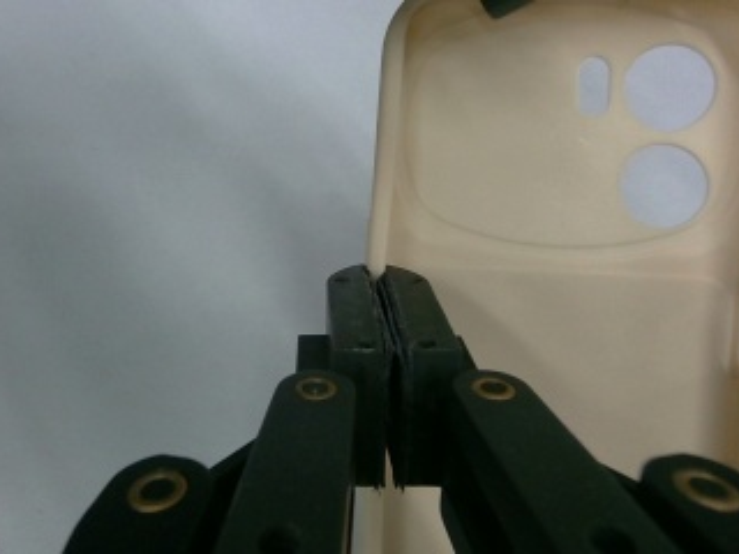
- From this vantage point, how far off is the surface at (107, 361)? Give it in inches.
= 6.3
- What's the 3D distance the surface at (12, 301) to the surface at (546, 162)? Give it in inches.
= 6.8
- Please tell me the depth of the case @ (557, 301) as seen from the camera. Give it in inches.
= 4.2
